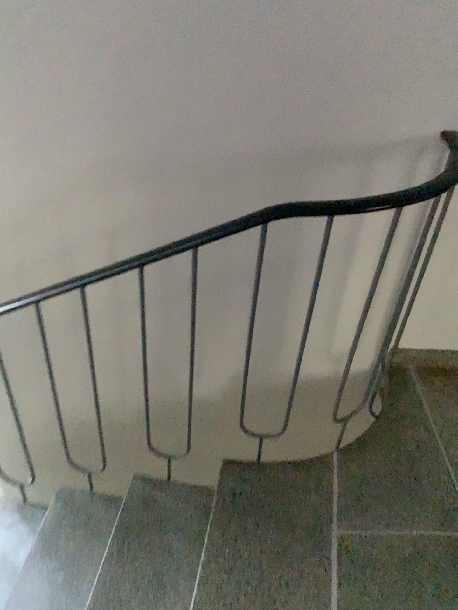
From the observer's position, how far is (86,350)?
68.8 inches

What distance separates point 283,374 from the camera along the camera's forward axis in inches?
80.8

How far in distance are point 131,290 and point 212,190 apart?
0.49 metres

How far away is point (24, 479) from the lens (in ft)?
7.93

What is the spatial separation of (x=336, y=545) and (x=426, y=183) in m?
1.01

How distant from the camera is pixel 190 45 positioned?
4.34 ft

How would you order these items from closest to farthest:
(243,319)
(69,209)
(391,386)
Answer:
1. (69,209)
2. (243,319)
3. (391,386)

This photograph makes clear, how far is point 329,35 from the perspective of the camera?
131 centimetres

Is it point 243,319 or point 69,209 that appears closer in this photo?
point 69,209

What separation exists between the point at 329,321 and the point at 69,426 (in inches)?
49.2

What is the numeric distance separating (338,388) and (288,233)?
53 cm

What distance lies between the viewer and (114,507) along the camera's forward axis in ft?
6.09

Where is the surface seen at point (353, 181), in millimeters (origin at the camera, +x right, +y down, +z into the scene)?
(380, -358, 1549)

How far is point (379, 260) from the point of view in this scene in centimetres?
131

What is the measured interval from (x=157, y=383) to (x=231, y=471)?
606mm

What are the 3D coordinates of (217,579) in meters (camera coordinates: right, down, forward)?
(-0.03, 0.76, 1.38)

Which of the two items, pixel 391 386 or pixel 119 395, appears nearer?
pixel 391 386

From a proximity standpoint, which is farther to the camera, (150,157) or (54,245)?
(54,245)

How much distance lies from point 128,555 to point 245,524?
0.39 meters

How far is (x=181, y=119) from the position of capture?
1.44 metres

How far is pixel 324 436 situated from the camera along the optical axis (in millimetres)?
2283

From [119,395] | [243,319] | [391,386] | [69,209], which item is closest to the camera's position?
[69,209]

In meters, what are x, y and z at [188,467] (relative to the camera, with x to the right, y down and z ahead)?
(-0.19, 0.81, 2.45)
